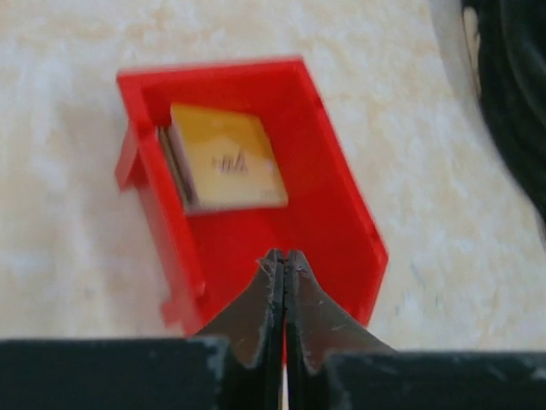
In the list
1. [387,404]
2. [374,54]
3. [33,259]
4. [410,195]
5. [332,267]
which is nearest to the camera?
[387,404]

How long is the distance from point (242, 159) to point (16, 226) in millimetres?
139

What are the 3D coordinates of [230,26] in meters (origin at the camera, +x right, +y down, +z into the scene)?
(-0.035, -0.148, 0.374)

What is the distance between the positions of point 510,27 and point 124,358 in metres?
0.505

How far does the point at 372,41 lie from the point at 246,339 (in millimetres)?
420

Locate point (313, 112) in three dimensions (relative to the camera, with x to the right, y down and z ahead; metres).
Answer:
(0.025, -0.058, 0.282)

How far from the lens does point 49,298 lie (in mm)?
257

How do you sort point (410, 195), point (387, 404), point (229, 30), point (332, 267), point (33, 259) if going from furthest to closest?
point (410, 195)
point (229, 30)
point (332, 267)
point (33, 259)
point (387, 404)

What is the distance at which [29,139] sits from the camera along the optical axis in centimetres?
28.0

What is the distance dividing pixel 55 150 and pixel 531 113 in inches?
16.39

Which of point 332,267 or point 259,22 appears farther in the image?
point 259,22

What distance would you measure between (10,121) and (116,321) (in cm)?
13.8

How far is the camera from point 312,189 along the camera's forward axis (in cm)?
29.8

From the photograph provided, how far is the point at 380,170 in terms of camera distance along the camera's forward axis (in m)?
0.393

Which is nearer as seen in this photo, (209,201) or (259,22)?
(209,201)

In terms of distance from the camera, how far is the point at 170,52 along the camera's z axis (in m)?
0.341

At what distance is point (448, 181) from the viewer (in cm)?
42.4

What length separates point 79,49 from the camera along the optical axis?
31.1 centimetres

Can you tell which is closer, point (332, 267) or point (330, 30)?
point (332, 267)

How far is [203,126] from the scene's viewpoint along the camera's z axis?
28.0cm

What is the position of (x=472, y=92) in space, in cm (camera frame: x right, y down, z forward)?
(21.9, -12.3, 48.5)

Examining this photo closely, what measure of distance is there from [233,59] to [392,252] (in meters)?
0.204

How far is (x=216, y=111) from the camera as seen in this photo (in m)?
0.290
